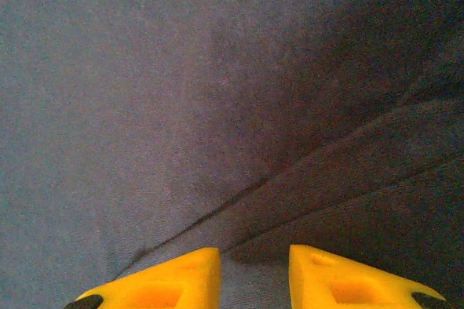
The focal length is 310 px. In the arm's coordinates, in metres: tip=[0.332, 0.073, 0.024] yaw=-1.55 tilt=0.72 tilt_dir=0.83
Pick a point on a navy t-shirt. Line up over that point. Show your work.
Navy t-shirt: pixel (153, 90)
Spot straight below the gripper: (276, 249)
Offset right in the image: about -0.057 m
Offset up in the image: about 0.061 m
Image right, in the arm's axes = (cos(yaw), sin(yaw)) = (cos(-1.55), sin(-1.55)) = (0.021, -1.000)
Image up, in the arm's axes = (-sin(yaw), cos(yaw)) = (1.000, 0.021)
Move = offset right * image right + offset up * image up = -0.057 * (0.021, -1.000) + 0.061 * (1.000, 0.021) = (0.060, 0.058) m
Goal = tip + move = (0.332, 0.073) + (0.060, 0.058) = (0.392, 0.131) m
Length of the move = sqrt(0.060^2 + 0.058^2) = 0.083 m
Lined up to begin with (within 0.02 m)? 0.083 >= 0.02, so no
